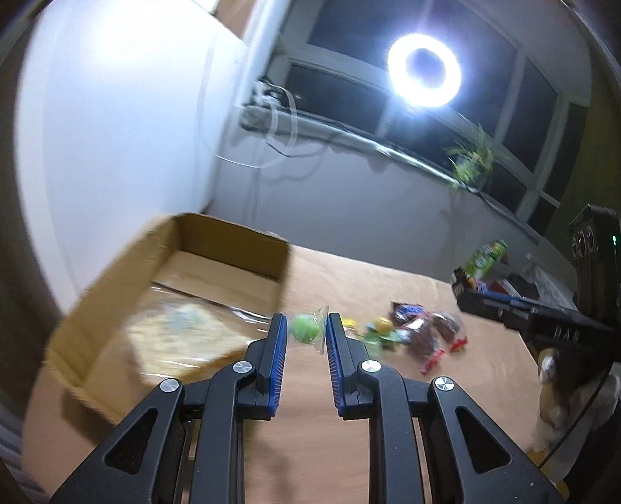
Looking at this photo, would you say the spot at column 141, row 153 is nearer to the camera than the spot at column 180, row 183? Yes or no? yes
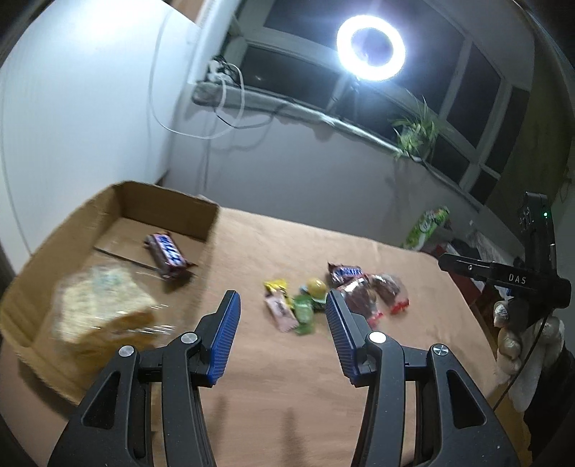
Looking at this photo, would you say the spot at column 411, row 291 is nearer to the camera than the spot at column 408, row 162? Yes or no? yes
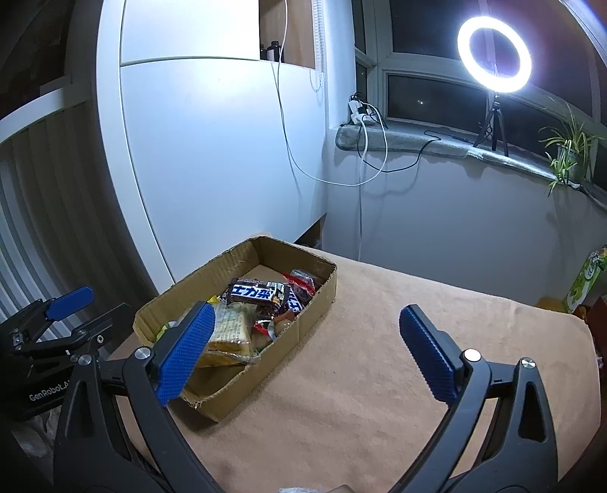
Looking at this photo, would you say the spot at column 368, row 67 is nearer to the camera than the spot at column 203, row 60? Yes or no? no
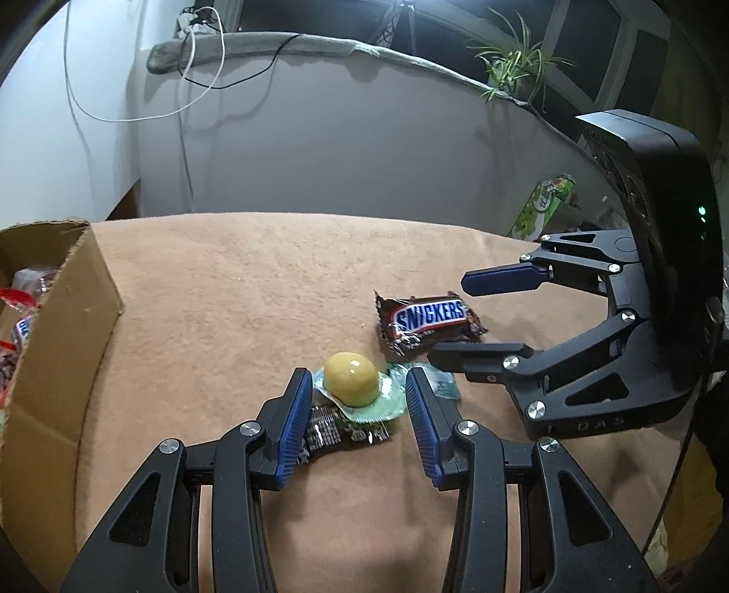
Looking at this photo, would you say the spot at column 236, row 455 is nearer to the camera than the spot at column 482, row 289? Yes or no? yes
